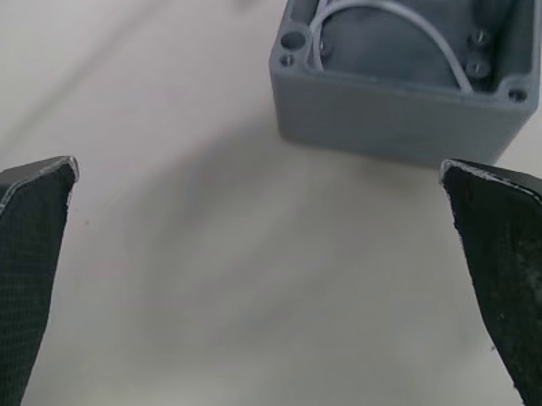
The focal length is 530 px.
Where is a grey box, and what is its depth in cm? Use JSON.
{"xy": [383, 97], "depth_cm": 13.8}
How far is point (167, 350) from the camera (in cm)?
15.0
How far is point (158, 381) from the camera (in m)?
0.147
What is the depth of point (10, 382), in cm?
7.1
